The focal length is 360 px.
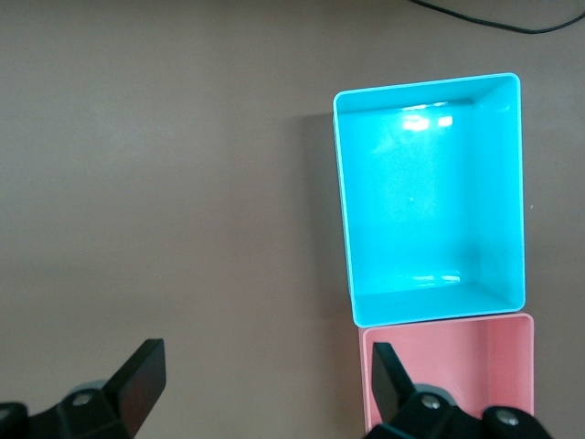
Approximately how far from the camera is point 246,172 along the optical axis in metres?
0.56

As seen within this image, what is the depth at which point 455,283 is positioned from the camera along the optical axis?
585 millimetres

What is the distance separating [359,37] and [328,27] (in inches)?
1.94

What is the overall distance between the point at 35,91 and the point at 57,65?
0.06 metres

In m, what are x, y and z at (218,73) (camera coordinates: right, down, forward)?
(-0.117, -0.227, 0.543)

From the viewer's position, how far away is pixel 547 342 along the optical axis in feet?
1.96

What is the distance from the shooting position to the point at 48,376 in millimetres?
608

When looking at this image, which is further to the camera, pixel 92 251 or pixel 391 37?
pixel 92 251

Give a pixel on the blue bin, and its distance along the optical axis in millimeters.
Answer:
[429,210], 570 millimeters

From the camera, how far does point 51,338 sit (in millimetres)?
599

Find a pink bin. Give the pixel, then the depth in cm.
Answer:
(476, 365), 60.2 cm

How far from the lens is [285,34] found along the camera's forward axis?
1.757 ft

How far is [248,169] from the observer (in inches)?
22.13

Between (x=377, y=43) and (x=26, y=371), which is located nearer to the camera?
(x=377, y=43)

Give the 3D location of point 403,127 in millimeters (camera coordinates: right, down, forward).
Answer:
(171, -146, 553)

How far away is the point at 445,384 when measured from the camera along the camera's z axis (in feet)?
1.99

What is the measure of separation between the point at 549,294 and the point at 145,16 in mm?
785

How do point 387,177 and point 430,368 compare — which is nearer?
point 387,177

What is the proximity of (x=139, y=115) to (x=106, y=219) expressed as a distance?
17.7 centimetres
